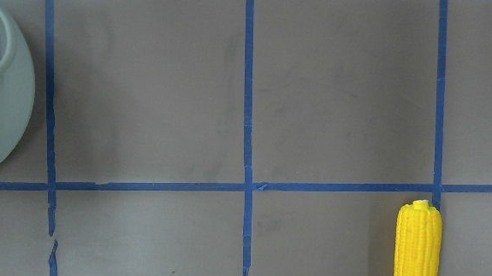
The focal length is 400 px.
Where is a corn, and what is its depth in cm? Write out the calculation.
Location: (418, 220)
Edges: (395, 261), (438, 264)
Apparent size = sqrt((438 - 395)^2 + (264 - 261)^2) = 43 px
True size: about 4.8 cm
Depth = focal length * true size / apparent size = 400 * 4.8 / 43 = 44.7 cm
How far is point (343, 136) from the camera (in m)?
0.494
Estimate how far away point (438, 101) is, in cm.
49.2
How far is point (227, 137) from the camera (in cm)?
49.3
